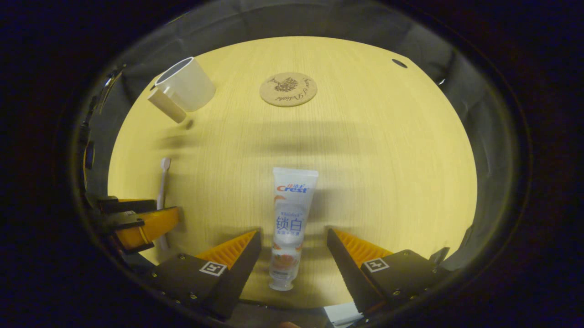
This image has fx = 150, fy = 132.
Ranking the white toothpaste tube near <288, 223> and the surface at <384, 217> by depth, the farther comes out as the surface at <384, 217>.
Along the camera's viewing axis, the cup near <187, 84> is 13 cm out.
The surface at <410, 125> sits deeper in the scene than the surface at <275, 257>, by 5 cm.
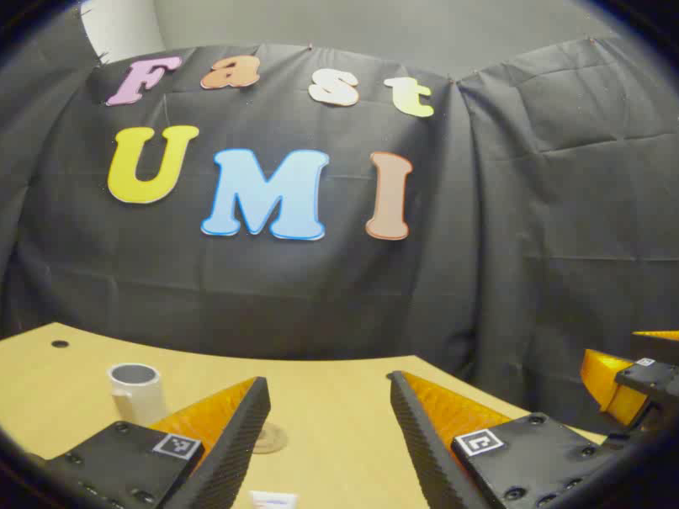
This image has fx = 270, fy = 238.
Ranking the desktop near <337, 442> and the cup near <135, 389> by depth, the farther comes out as the desktop.
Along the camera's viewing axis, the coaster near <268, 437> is 35 cm out.
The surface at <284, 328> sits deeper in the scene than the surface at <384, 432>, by 46 cm.
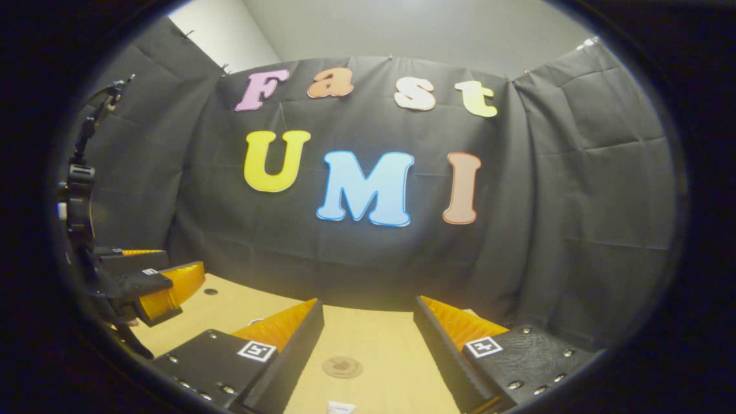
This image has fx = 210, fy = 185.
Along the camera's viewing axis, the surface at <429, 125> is 84 cm out.
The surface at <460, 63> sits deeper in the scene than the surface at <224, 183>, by 24 cm.
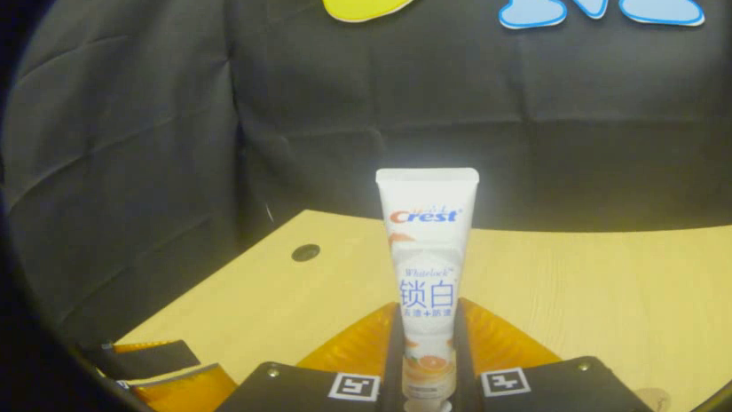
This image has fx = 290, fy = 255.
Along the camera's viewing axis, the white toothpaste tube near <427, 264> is 11 cm out.
